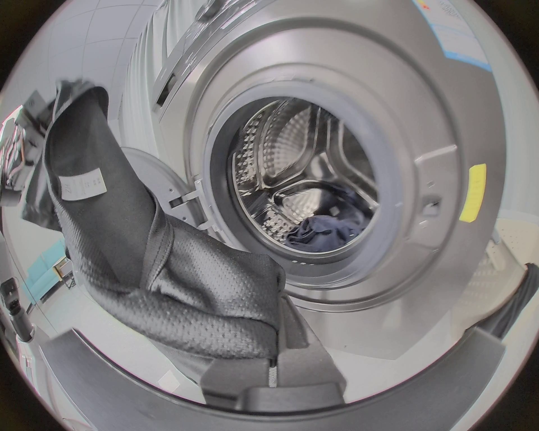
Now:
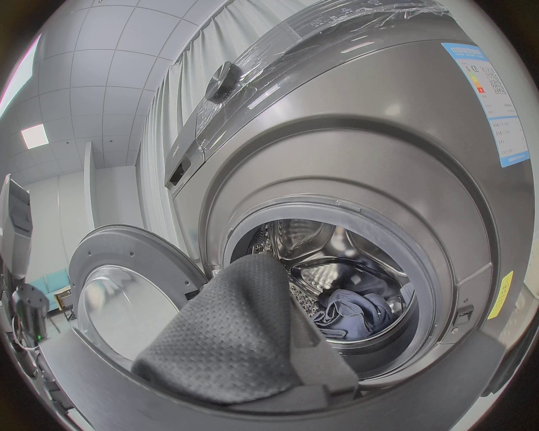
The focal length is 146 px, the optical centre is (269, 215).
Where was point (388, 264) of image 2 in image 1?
[364, 192]
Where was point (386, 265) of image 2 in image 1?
[363, 192]
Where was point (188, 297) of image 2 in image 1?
[171, 205]
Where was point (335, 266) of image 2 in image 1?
[314, 193]
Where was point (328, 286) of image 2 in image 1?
[307, 216]
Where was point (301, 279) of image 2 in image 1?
[283, 208]
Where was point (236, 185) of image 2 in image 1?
[217, 85]
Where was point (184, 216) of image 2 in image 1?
[169, 132]
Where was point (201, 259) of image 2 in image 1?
[184, 172]
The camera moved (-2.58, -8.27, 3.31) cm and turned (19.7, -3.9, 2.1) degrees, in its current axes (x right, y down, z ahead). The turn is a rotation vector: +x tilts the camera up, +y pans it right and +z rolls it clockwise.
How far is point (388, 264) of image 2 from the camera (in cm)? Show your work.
Match in image 1: (364, 192)
Lens distortion: too large to triangulate
Depth ≈ 33.1 cm
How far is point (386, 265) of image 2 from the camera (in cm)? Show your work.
Match in image 1: (363, 192)
Lens distortion: too large to triangulate
Depth ≈ 33.4 cm
